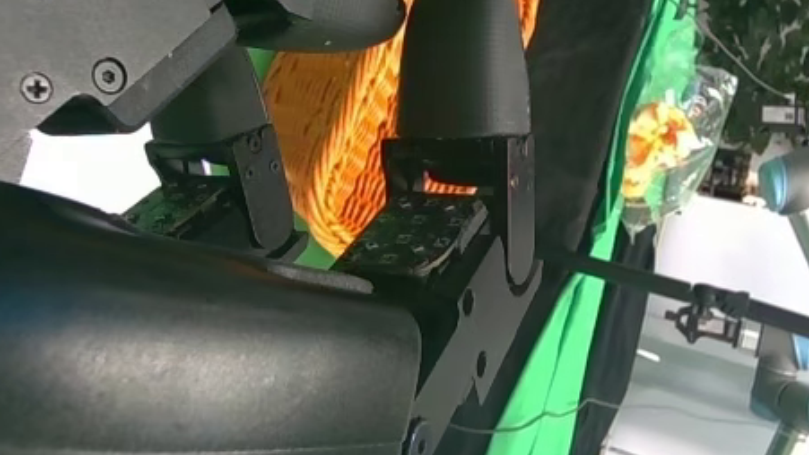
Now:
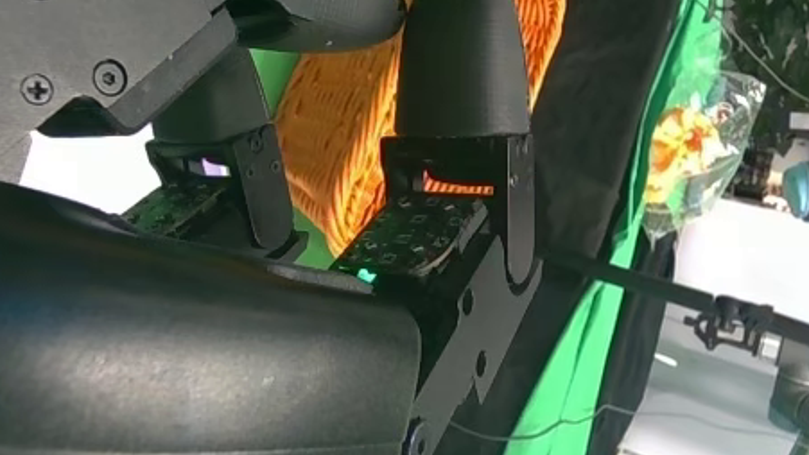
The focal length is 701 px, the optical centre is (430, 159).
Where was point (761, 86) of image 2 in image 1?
[733, 80]
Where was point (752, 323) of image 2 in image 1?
[729, 310]
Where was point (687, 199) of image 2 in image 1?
[666, 193]
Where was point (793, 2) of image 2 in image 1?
[766, 3]
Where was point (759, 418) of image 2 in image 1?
[740, 409]
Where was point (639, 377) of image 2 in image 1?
[622, 370]
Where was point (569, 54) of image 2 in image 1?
[545, 52]
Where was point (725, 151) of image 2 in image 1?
[700, 143]
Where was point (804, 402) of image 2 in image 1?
[784, 391]
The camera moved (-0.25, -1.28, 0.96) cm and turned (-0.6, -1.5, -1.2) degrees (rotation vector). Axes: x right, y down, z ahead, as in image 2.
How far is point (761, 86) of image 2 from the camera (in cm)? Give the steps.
Same point in image 1: (733, 80)
Lens distortion: small
Corrected for the turn = (733, 80) rotated by (0.6, 1.5, 1.2) degrees = (757, 78)
Parallax in y = 78 - 86 = -8 px, too small to triangulate
Estimated depth ~ 107.6 cm
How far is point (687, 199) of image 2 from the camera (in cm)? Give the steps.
Same point in image 1: (666, 193)
Lens distortion: small
Corrected for the turn = (666, 193) rotated by (0.6, 1.5, 1.2) degrees = (686, 191)
Parallax in y = 191 - 199 = -8 px, too small to triangulate
Estimated depth ~ 107.5 cm
